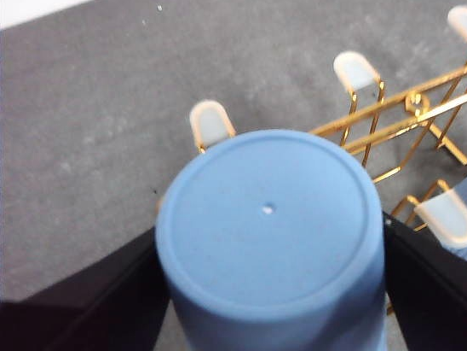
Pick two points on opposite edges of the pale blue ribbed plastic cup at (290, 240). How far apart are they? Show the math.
Real size ~ 5.3 cm
Edge pixels: (157, 240), (382, 240)
Size in pixels = 382 - 157 = 225 px
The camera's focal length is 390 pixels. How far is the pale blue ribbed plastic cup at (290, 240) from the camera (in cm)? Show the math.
Depth = focal length * real size / size in pixels = 390 * 5.3 / 225 = 9.2 cm
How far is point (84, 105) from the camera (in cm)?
39.8
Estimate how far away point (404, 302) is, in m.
0.110
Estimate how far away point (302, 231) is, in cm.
9.1
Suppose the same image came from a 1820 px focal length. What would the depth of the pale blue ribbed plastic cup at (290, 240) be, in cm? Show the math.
Depth = focal length * real size / size in pixels = 1820 * 5.3 / 225 = 42.9 cm
